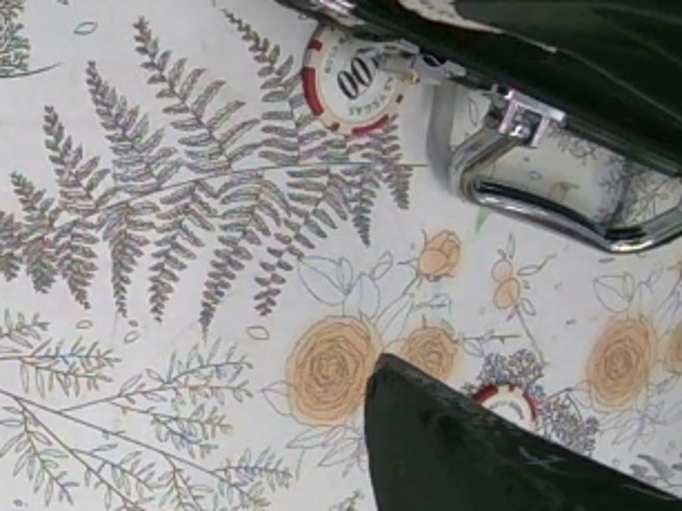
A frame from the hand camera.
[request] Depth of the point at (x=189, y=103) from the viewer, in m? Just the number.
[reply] 0.287
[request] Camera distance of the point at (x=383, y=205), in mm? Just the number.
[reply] 340
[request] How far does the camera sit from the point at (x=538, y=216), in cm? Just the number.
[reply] 37.0
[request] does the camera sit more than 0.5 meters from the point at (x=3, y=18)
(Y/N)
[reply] N
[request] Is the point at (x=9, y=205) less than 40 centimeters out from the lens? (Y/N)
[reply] Y
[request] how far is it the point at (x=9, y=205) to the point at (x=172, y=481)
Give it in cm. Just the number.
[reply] 11.1
